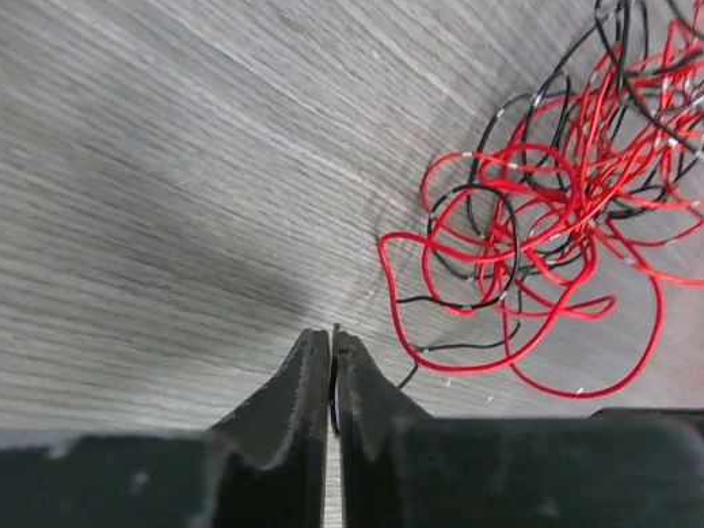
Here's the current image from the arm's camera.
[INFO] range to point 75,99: 10.7 cm
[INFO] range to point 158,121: 11.7 cm
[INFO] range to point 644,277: 28.6 cm
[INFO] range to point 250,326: 14.9 cm
